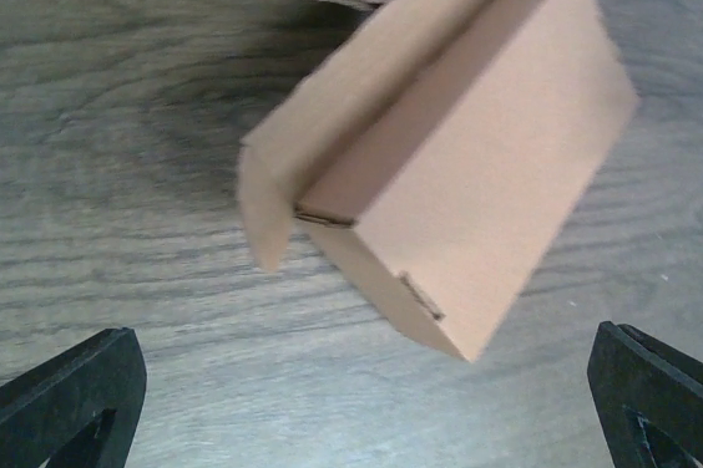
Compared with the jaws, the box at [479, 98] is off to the right.
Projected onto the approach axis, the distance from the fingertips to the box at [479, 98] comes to 0.134 metres.
